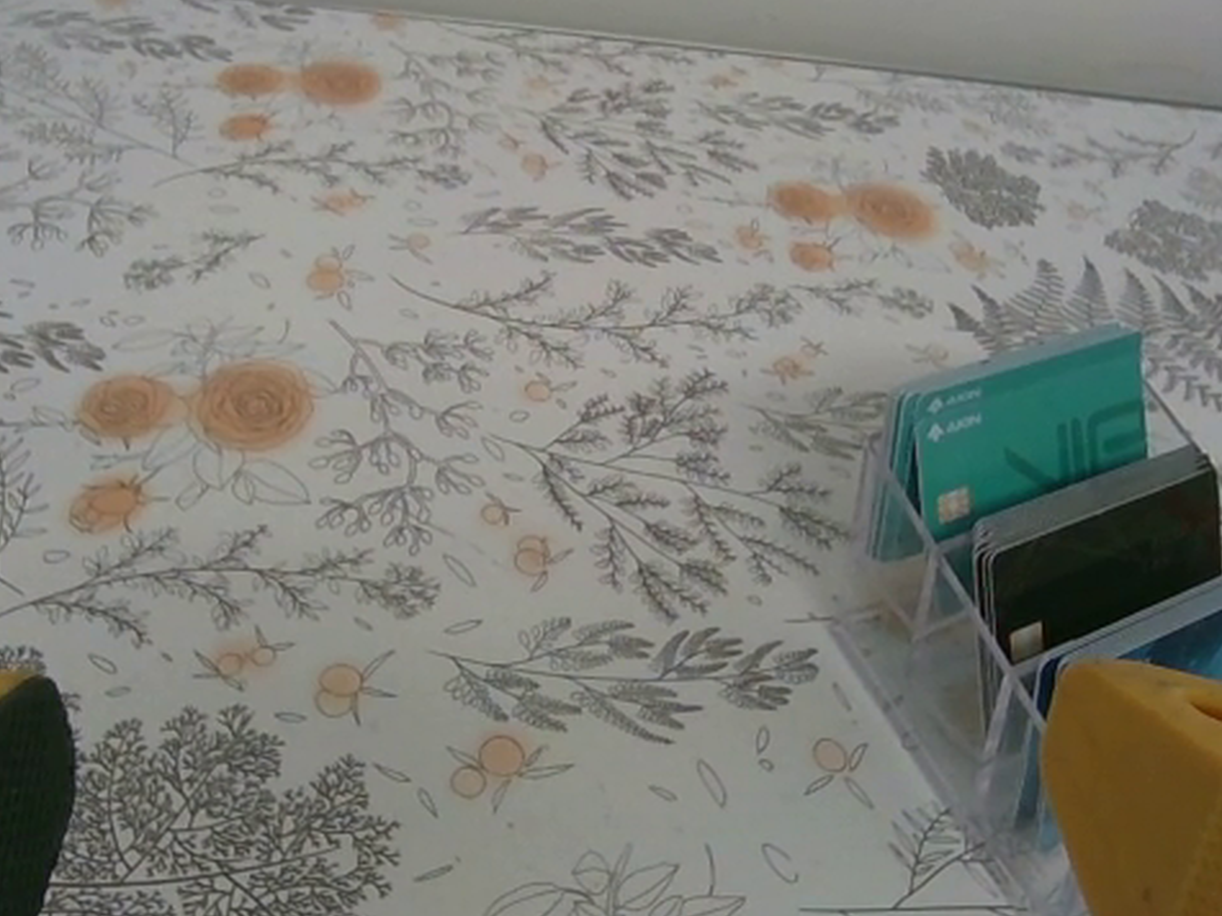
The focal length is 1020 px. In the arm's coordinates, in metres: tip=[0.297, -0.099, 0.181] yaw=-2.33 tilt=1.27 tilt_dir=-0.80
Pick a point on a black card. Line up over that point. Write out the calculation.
Black card: pixel (1097, 551)
Spot straight below the gripper: below the image
Error right in the image ≈ 0.161 m
Error up in the image ≈ 0.112 m
Image right, in the arm's axes = (cos(yaw), sin(yaw)) = (cos(-2.33), sin(-2.33)) = (-0.688, -0.725)
Image up, in the arm's axes = (-sin(yaw), cos(yaw)) = (0.725, -0.688)
Move = error right * image right + error up * image up = 0.161 * (-0.688, -0.725) + 0.112 * (0.725, -0.688) = (-0.030, -0.194) m
New position = tip + move = (0.297, -0.099) + (-0.030, -0.194) = (0.267, -0.293) m
Length of the move = sqrt((-0.030)^2 + (-0.194)^2) = 0.196 m
Lined up to begin with (within 0.02 m)? 0.196 >= 0.02, so no
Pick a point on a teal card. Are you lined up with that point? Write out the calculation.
Teal card: pixel (1020, 423)
Spot straight below the gripper: below the image
Error right in the image ≈ 0.146 m
Error up in the image ≈ 0.144 m
Image right, in the arm's axes = (cos(yaw), sin(yaw)) = (cos(-2.33), sin(-2.33)) = (-0.688, -0.725)
Image up, in the arm's axes = (-sin(yaw), cos(yaw)) = (0.725, -0.688)
Move = error right * image right + error up * image up = 0.146 * (-0.688, -0.725) + 0.144 * (0.725, -0.688) = (0.004, -0.205) m
New position = tip + move = (0.297, -0.099) + (0.004, -0.205) = (0.301, -0.304) m
Length of the move = sqrt(0.004^2 + (-0.205)^2) = 0.205 m
Lined up (within 0.02 m)? 0.205 >= 0.02, so no
